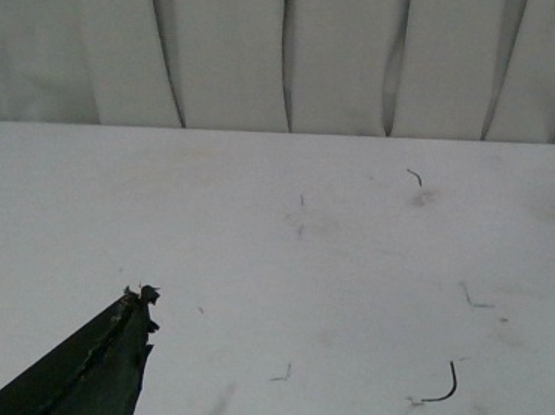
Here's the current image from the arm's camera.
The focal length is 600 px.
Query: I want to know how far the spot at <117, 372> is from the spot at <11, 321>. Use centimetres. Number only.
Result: 41.3
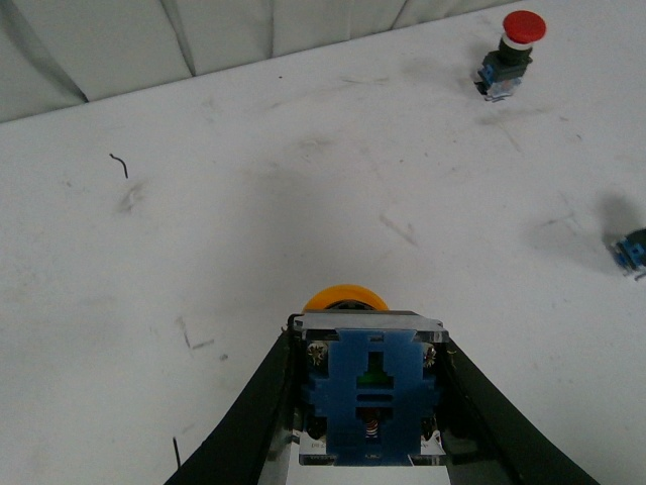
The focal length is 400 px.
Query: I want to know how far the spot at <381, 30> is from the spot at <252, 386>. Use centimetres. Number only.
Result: 47.0
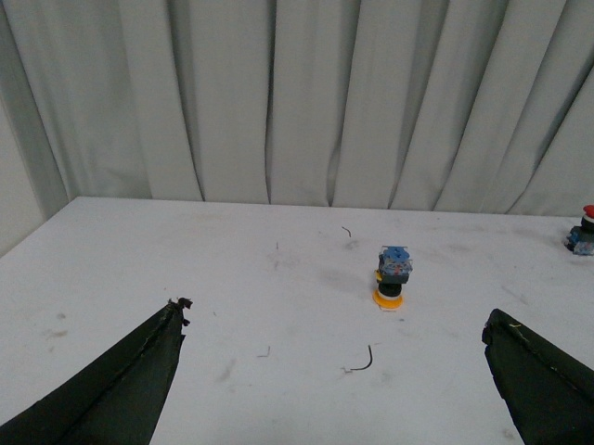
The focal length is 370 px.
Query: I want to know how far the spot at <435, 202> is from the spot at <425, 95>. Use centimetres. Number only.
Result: 21.7
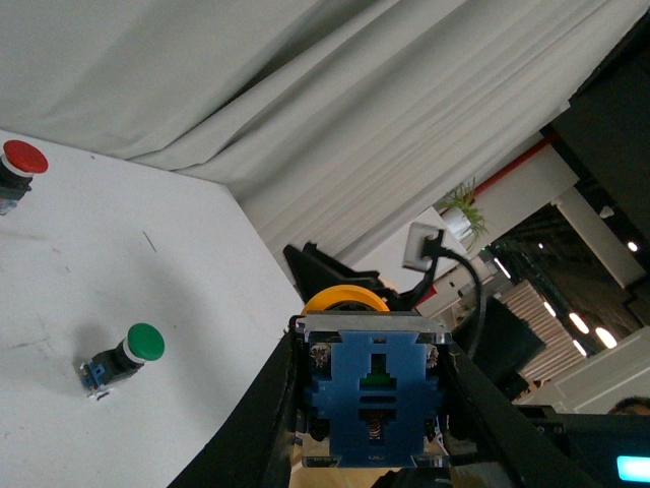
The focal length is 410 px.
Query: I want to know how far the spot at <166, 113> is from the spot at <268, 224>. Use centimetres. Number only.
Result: 49.4
